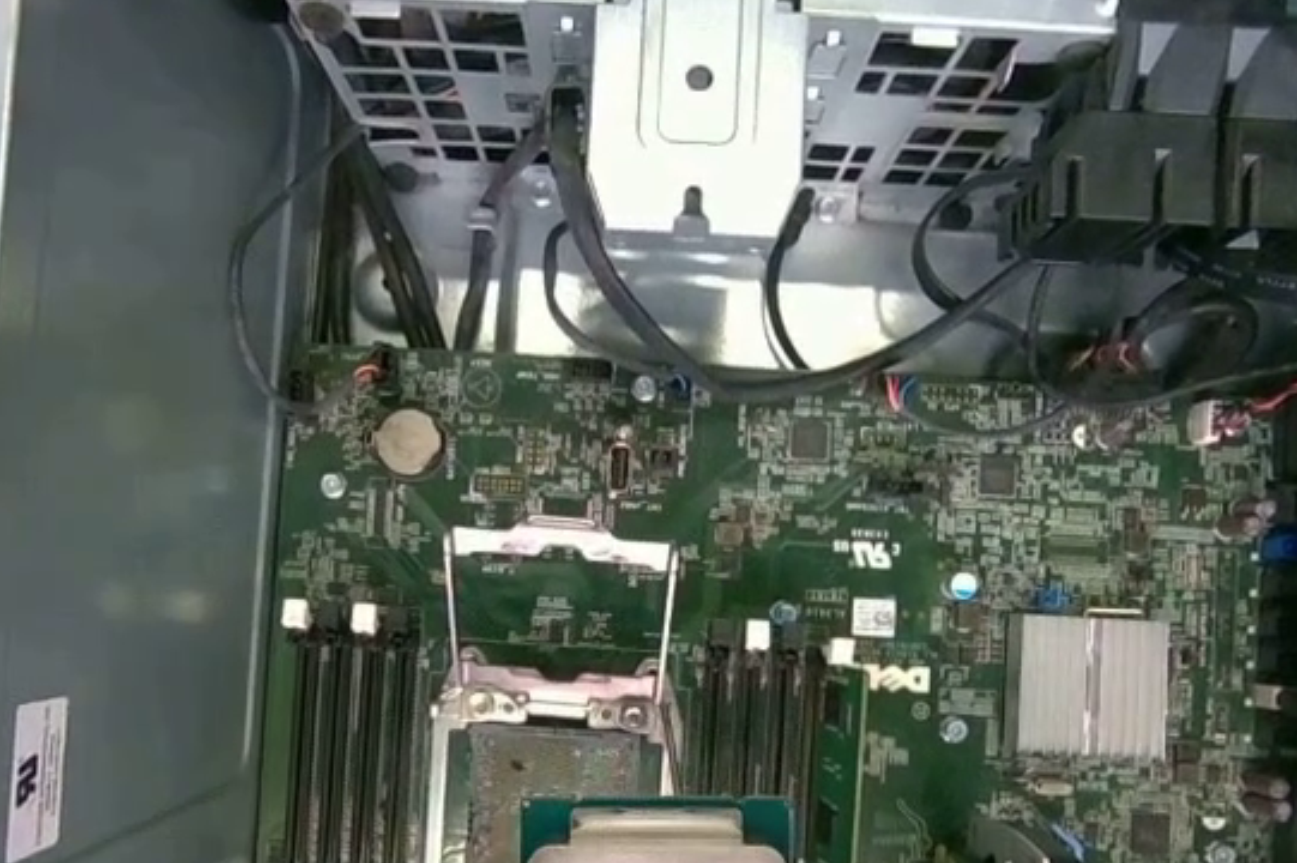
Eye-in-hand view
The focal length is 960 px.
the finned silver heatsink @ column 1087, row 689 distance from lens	277 mm
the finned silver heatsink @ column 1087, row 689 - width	44 mm
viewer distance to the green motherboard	291 mm
